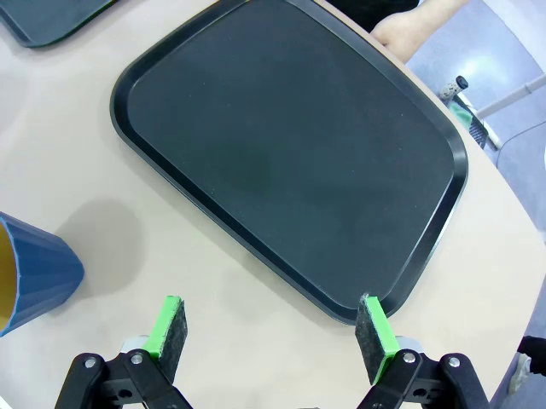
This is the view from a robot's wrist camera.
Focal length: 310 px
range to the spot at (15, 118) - 0.229 m
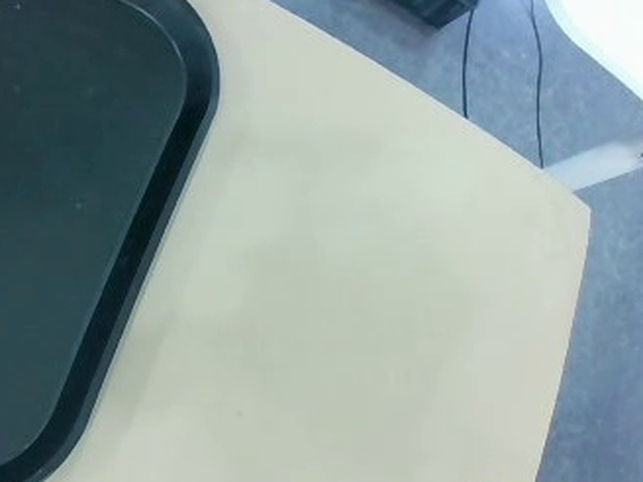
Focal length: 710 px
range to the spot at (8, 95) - 0.299 m
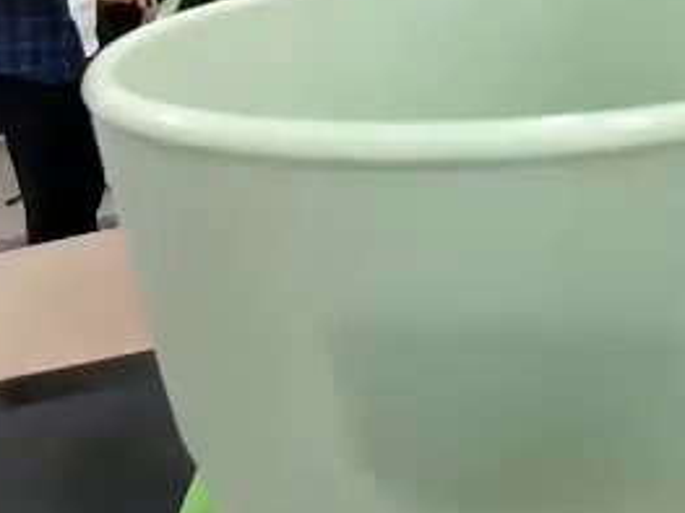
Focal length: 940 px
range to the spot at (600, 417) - 0.074 m
